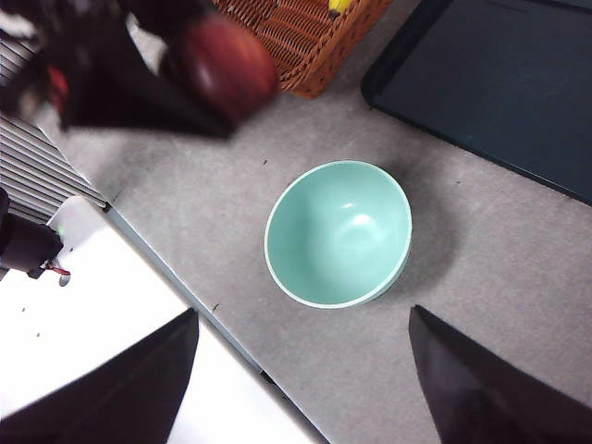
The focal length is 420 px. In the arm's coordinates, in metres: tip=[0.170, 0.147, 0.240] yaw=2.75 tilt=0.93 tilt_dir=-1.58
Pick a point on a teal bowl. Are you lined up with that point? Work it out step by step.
Teal bowl: pixel (338, 231)
Going straight down, the gripper lands at: (437, 388)
Error right in the image ≈ -0.066 m
Error up in the image ≈ 0.132 m
Image right, in the arm's axes = (cos(yaw), sin(yaw)) = (cos(2.75), sin(2.75)) = (-0.924, 0.382)
Image up, in the arm's axes = (-sin(yaw), cos(yaw)) = (-0.382, -0.924)
Move = error right * image right + error up * image up = -0.066 * (-0.924, 0.382) + 0.132 * (-0.382, -0.924) = (0.011, -0.147) m
New position = tip + move = (0.170, 0.147) + (0.011, -0.147) = (0.181, 0.000) m
Distance to move = sqrt(0.011^2 + (-0.147)^2) = 0.147 m
Lined up (within 0.02 m)? 0.147 >= 0.02, so no
